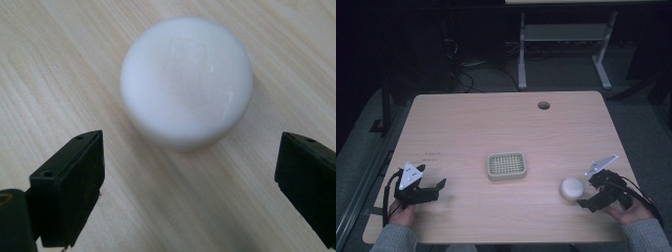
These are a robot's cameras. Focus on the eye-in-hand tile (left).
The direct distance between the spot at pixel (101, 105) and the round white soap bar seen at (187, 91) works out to 6.4 cm.
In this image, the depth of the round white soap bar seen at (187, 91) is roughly 10.2 cm.
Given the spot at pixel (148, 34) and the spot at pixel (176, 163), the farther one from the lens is the spot at pixel (176, 163).
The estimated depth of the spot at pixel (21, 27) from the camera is 15.1 cm.
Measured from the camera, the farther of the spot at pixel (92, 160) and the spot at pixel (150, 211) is the spot at pixel (150, 211).
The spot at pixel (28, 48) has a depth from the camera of 14.9 cm.
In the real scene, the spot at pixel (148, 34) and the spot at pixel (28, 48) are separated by 9.2 cm, point to point.
